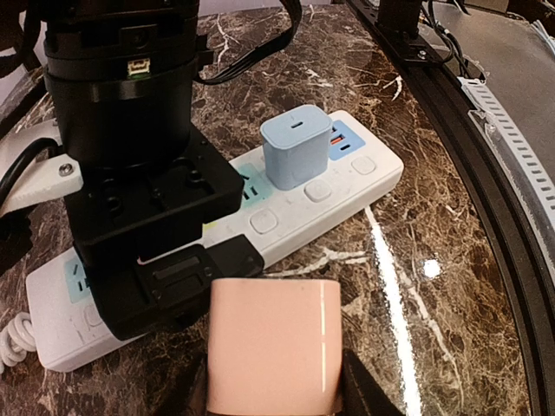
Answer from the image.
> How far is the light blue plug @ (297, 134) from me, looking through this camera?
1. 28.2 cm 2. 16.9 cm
2.
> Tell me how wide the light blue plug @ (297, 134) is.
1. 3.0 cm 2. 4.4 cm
2.
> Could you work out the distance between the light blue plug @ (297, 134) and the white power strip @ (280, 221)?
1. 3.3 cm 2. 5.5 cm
2.
